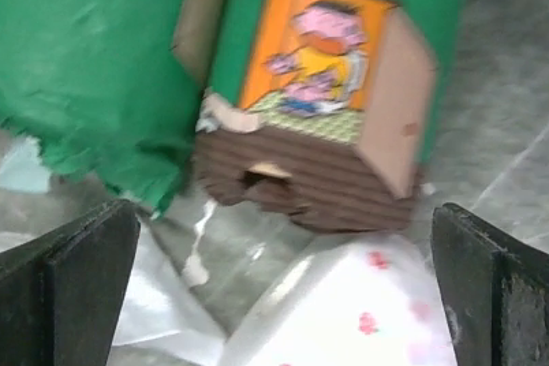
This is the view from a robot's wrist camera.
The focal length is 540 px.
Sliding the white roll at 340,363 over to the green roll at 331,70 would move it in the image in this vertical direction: up.
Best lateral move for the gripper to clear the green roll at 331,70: left.
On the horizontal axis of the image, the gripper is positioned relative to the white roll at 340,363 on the left.
